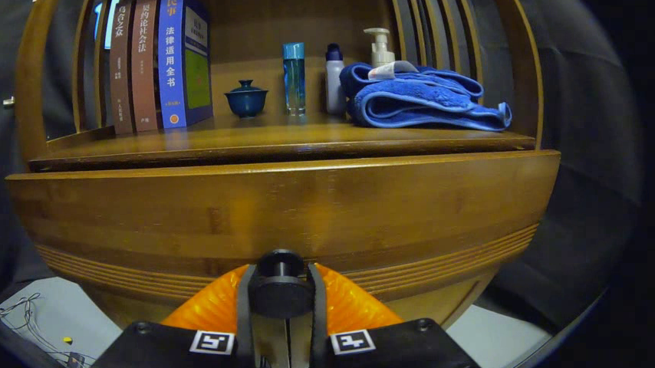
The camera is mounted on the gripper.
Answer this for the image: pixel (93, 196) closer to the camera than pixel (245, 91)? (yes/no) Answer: yes
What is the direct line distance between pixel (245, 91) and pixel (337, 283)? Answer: I'd say 33.2 centimetres.
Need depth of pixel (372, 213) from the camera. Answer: Looks like 14.9 centimetres.
